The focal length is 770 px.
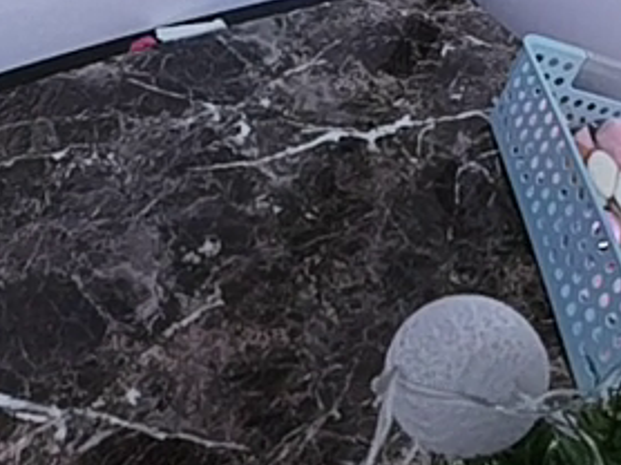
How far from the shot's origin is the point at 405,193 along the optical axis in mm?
532

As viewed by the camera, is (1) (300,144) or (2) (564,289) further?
(1) (300,144)

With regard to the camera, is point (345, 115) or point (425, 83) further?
point (425, 83)

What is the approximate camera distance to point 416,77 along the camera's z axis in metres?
0.63

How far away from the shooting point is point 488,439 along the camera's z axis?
0.21 m

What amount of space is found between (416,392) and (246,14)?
49.5cm

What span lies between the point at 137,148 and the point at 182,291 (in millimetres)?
109

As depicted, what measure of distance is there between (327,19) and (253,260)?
28.4 cm

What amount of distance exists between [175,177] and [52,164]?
0.253 ft

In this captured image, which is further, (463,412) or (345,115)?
(345,115)

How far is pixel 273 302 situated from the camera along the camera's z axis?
0.43 metres

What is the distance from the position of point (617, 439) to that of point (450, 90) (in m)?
0.49

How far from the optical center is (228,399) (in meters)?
0.39

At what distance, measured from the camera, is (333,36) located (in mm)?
631

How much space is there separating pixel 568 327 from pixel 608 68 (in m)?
0.24

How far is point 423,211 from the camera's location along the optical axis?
20.71 inches

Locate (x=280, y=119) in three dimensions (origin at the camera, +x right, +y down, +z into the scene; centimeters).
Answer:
(-2.2, -8.0, 54.0)

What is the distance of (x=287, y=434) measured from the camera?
38.3 cm

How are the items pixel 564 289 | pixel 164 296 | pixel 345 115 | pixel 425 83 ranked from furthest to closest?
pixel 425 83 > pixel 345 115 > pixel 564 289 > pixel 164 296

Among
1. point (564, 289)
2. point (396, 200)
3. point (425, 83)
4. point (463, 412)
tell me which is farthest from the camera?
point (425, 83)

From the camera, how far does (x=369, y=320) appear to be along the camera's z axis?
17.68 inches

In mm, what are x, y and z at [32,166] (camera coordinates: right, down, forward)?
(-167, -39, 438)

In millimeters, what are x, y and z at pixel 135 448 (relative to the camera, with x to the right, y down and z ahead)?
(-85, 102, 352)
